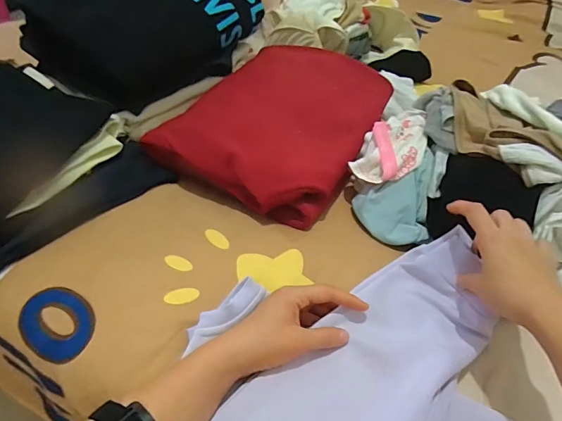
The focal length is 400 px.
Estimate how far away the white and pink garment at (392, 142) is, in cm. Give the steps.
Edges: (349, 162), (421, 162)
Actual size ≈ 10.3 cm
Size in the image = 421 - 349 = 72 px
Distance = focal length · actual size / size in the image = 400 · 10.3 / 72 = 57.2 cm
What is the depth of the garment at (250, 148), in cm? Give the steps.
Edges: (145, 133), (313, 224)
Actual size ≈ 29.4 cm
Size in the image = √((313 - 145)² + (224 - 133)²) = 191 px
Distance = focal length · actual size / size in the image = 400 · 29.4 / 191 = 61.6 cm
